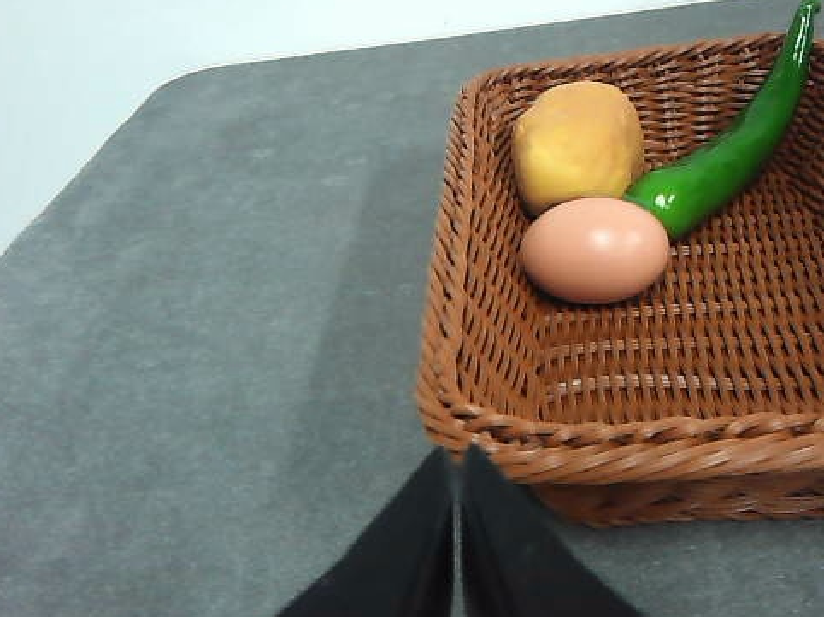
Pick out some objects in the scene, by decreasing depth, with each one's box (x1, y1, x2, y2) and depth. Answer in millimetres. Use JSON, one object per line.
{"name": "yellow potato", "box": [513, 80, 644, 215], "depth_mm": 344}
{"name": "brown egg", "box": [520, 198, 670, 304], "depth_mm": 303}

